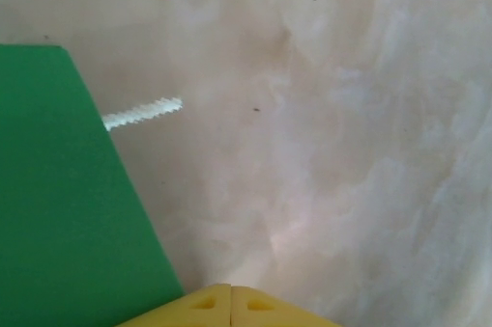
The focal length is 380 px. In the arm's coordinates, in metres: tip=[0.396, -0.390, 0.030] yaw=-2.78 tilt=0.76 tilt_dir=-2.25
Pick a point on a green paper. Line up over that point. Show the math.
Green paper: pixel (71, 263)
Going straight down, the gripper lands at: (208, 291)
Error right in the picture ≈ -0.037 m
Error up in the picture ≈ 0.018 m
Picture right, in the arm's axes = (cos(yaw), sin(yaw)) = (cos(-2.78), sin(-2.78)) = (-0.935, -0.354)
Picture up, in the arm's axes = (-sin(yaw), cos(yaw)) = (0.354, -0.935)
Move = error right · picture right + error up · picture up = -0.037 · (-0.935, -0.354) + 0.018 · (0.354, -0.935) = (0.041, -0.004) m
New position = tip + move = (0.396, -0.390) + (0.041, -0.004) = (0.437, -0.394) m
Distance to move = √(0.041² + (-0.004)²) = 0.041 m
Lined up already (within 0.02 m)? 0.041 ≥ 0.02, so no
